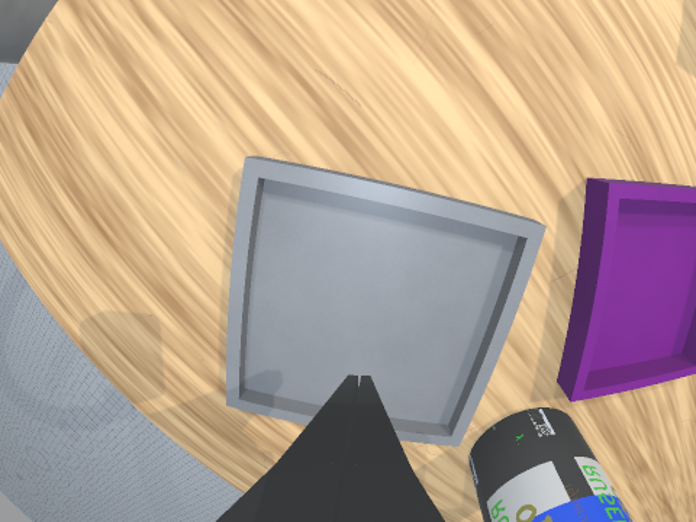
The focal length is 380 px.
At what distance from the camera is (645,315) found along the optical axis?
15.1 cm

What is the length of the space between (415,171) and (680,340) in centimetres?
18.4

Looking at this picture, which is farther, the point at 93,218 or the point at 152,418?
the point at 152,418

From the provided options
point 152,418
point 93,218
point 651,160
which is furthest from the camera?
point 152,418

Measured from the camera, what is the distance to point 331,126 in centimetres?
14.0

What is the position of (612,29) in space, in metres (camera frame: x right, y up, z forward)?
(0.112, 0.103, 0.113)

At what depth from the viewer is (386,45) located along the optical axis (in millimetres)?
128

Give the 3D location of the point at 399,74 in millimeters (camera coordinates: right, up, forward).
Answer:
(18, 71, 131)

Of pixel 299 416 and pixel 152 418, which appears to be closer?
pixel 299 416

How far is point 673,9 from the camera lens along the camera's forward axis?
0.103 m

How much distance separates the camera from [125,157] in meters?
0.149

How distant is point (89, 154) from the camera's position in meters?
0.150

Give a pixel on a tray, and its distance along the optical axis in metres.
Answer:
(369, 296), 0.157 metres

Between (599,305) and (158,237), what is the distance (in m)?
0.198

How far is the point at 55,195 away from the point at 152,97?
8.0 cm

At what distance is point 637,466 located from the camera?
0.191m

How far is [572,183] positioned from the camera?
0.138m

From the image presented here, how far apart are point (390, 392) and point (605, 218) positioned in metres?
0.124
